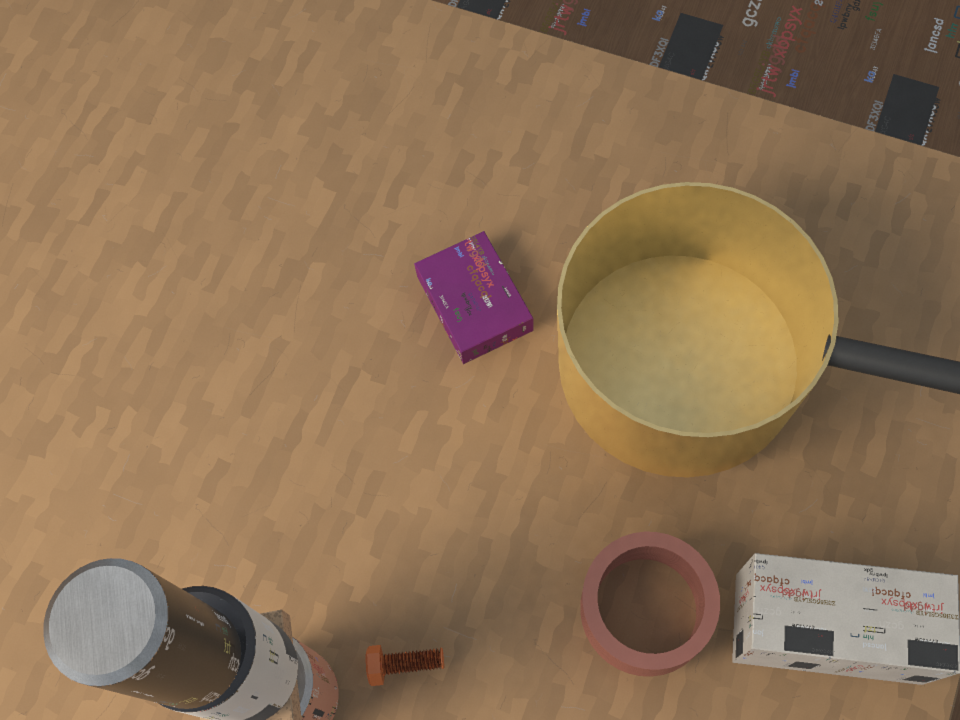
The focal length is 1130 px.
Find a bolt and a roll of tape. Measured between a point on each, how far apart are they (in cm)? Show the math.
Bolt: pixel (399, 662), depth ≈ 82.8 cm
Roll of tape: pixel (675, 560), depth ≈ 83.5 cm
Difference in the image plane ≈ 21.6 cm
Depth difference = 83.5 − 82.8 = 0.7 cm
Total distance = √(difference in the image plane² + depth difference²) = √(21.6² + 0.7²) = 21.6 cm
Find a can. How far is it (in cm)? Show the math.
Pixel: (140, 636)
Opposite edges: (128, 695), (158, 575)
Span in the image = √((158 − 128)² + (695 − 575)²) = 124 px
True span ≈ 5.5 cm
Distance from the camera = focal length × true span / span in the image = 1130 × 5.5 / 124 = 50.1 cm
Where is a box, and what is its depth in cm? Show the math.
Pixel: (474, 297)
Opposite edges: (448, 247), (500, 345)
Span in the image = √((500 − 448)² + (345 − 247)²) = 111 px
True span ≈ 9.3 cm
Distance from the camera = focal length × true span / span in the image = 1130 × 9.3 / 111 = 94.7 cm
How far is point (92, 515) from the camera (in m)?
0.899
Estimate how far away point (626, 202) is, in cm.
84.9
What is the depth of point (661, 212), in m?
0.883
